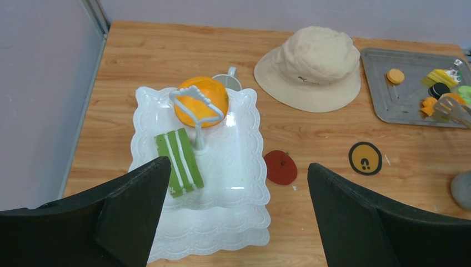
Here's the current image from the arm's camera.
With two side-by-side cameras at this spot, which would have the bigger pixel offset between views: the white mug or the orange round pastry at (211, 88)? the orange round pastry
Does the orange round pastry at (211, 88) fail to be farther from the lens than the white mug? yes
